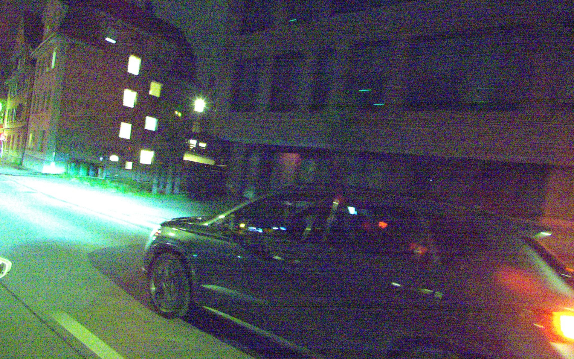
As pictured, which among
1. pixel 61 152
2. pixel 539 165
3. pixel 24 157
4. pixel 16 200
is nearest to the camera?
pixel 16 200

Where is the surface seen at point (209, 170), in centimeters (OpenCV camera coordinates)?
(-664, -140, 2476)

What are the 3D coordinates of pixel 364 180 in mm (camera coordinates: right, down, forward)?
(3764, -344, 14531)

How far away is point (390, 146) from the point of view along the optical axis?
463 inches

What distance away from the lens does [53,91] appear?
22133mm

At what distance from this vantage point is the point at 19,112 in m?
31.7

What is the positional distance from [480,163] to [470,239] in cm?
1157

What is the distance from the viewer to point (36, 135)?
25.4 m

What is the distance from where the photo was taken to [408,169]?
1351 cm

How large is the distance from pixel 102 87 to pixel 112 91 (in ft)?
2.51

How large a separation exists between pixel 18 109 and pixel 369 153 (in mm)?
40734

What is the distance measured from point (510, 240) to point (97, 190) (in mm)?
16342

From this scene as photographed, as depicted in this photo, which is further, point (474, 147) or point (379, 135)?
point (379, 135)

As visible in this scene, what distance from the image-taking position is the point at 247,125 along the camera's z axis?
15927mm

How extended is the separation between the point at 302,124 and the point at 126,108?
19.2 meters

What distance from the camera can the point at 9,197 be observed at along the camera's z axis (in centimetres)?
966

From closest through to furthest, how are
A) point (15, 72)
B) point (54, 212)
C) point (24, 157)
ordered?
point (54, 212) < point (24, 157) < point (15, 72)

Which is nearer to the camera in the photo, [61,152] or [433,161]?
[433,161]

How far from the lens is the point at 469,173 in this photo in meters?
12.2

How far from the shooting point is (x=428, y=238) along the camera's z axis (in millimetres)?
2193

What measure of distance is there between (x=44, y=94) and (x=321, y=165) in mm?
24558

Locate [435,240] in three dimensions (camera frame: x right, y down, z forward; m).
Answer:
(1.05, 0.36, 2.10)
